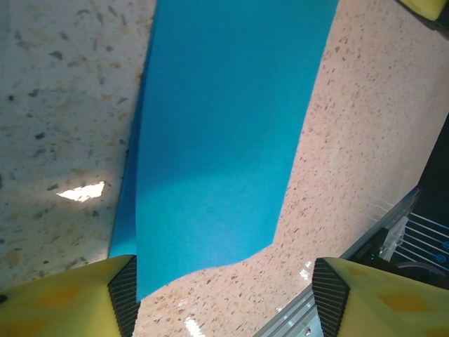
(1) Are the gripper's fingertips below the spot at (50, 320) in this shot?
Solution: No.
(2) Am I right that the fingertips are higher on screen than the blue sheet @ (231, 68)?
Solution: No.
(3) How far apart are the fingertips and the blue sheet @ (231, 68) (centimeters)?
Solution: 7.5 centimeters from the fingertips.
